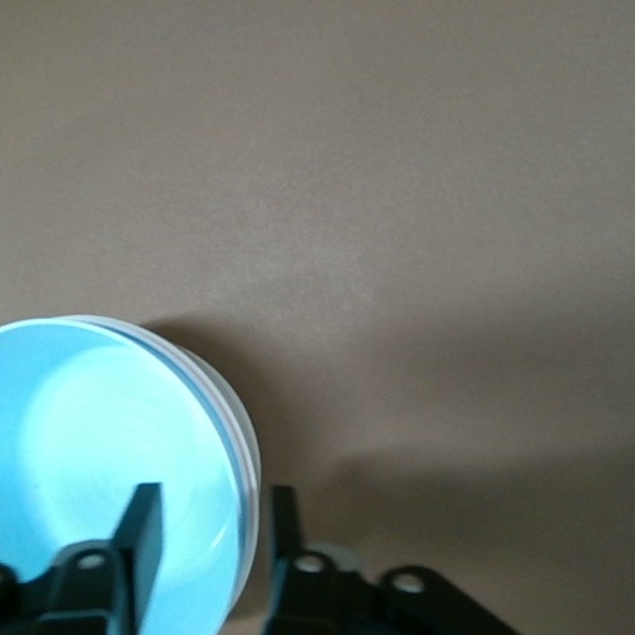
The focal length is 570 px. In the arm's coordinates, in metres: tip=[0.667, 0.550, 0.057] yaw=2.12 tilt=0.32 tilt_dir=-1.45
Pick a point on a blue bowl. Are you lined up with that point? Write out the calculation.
Blue bowl: pixel (42, 423)
Going straight down, the gripper lands at: (270, 467)
Offset right in the picture ≈ -0.082 m
Offset up in the picture ≈ 0.019 m
Picture right, in the arm's axes = (cos(yaw), sin(yaw)) = (cos(2.12), sin(2.12)) = (-0.522, 0.853)
Picture up, in the arm's axes = (-sin(yaw), cos(yaw)) = (-0.853, -0.522)
Move = offset right × picture right + offset up × picture up = -0.082 × (-0.522, 0.853) + 0.019 × (-0.853, -0.522) = (0.027, -0.080) m
New position = tip + move = (0.667, 0.550) + (0.027, -0.080) = (0.694, 0.470) m
Distance to move = √(0.027² + (-0.080)²) = 0.084 m
Lined up (within 0.02 m)? 0.084 ≥ 0.02, so no
